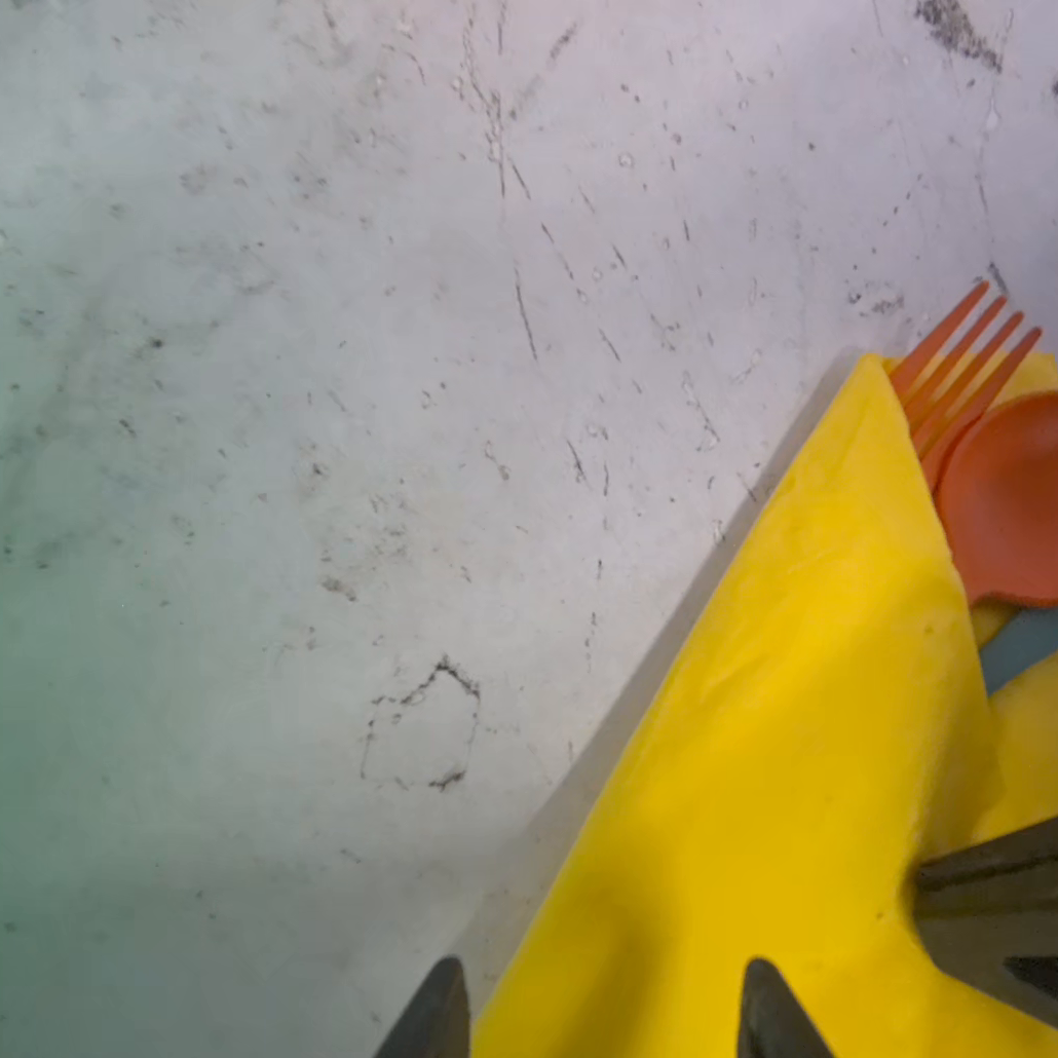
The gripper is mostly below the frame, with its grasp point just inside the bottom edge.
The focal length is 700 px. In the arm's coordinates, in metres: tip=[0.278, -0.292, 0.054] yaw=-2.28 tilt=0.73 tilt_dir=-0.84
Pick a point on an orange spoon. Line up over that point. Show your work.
Orange spoon: pixel (1049, 494)
Spot straight below the gripper: (586, 965)
Offset right in the image ≈ 0.096 m
Offset up in the image ≈ 0.082 m
Image right, in the arm's axes = (cos(yaw), sin(yaw)) = (cos(-2.28), sin(-2.28)) = (-0.651, -0.759)
Image up, in the arm's axes = (-sin(yaw), cos(yaw)) = (0.759, -0.651)
Move = offset right * image right + offset up * image up = 0.096 * (-0.651, -0.759) + 0.082 * (0.759, -0.651) = (0.000, -0.126) m
New position = tip + move = (0.278, -0.292) + (0.000, -0.126) = (0.278, -0.418) m
Distance to move = sqrt(0.000^2 + (-0.126)^2) = 0.126 m
Lined up already (within 0.02 m)? 0.126 >= 0.02, so no
